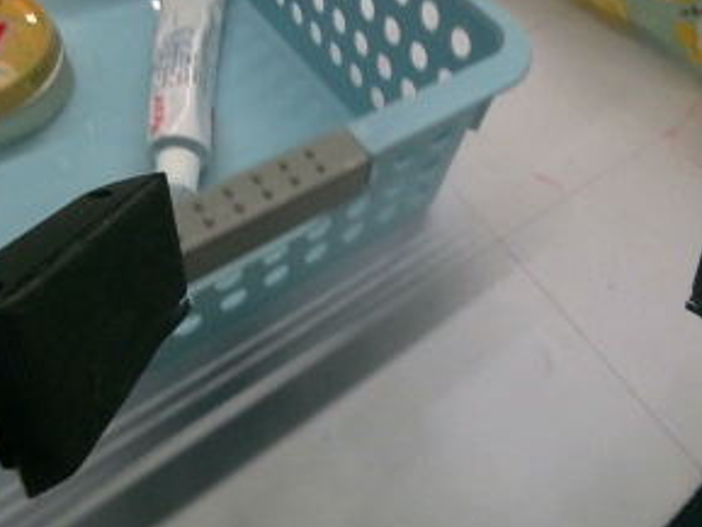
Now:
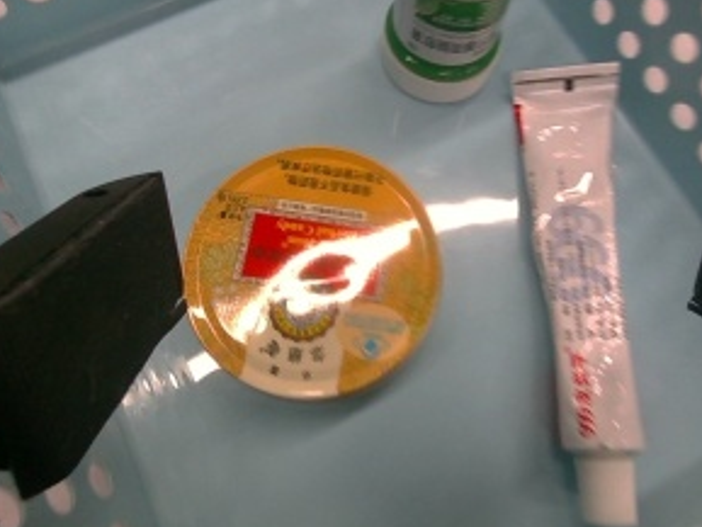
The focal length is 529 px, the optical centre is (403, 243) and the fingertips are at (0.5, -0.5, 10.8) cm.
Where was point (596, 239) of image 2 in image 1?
[188, 39]
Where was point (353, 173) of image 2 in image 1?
out of view
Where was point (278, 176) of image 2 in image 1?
out of view
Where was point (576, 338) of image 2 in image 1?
[162, 89]
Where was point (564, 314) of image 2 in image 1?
[157, 79]
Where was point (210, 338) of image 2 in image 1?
out of view
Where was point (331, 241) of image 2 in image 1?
out of view
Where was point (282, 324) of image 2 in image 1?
out of view
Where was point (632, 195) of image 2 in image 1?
[246, 40]
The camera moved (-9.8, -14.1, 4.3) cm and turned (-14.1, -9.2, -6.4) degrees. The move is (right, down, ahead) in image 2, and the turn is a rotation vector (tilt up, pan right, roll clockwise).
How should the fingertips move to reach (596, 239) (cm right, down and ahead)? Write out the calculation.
In image 1: (188, 39)
Lens distortion: small
Corrected for the turn = (188, 39) rotated by (14.1, 9.2, 6.4) degrees = (292, -135)
Shift in y = -135 − 239 = -374 px
Pixels from centre = -135 − 243 = -378 px
Depth = (focal length × move down − pixels from centre × move ahead) ÷ shift = (529 × (-14.1) − (-378) × 4.3) ÷ (-374) = (-7458.9 − (-1625.4)) ÷ (-374) = -5833.5 ÷ (-374) = 15.6 cm
Right of the camera = (x − centre x) × depth ÷ focal length = (596 − 403) × 15.6 ÷ 529 = 5.7 cm
Down from the camera = (y − centre y) × depth ÷ focal length = (239 − 243) × 15.6 ÷ 529 = -0.1 cm
From the fingertips = (right, down, depth) − fingertips = (5.7, -0.1, 15.6) − (0.5, -0.5, 10.8) = (5.2, 0.4, 4.8) cm
Between the fingers? no
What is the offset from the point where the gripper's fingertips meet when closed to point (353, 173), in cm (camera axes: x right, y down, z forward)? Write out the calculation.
In image 1: out of view, so can't triangulate
Estimated depth ≈ 14.9 cm
Right of the camera = (x − centre x) × depth ÷ focal length = (353 − 403) × 14.9 ÷ 529 = -1.4 cm
Down from the camera = (y − centre y) × depth ÷ focal length = (173 − 243) × 14.9 ÷ 529 = -2.0 cm
From the fingertips = (right, down, depth) − fingertips = (-1.4, -2.0, 14.9) − (0.5, -0.5, 10.8) = (-1.9, -1.5, 4.1) cm
Between the fingers? no
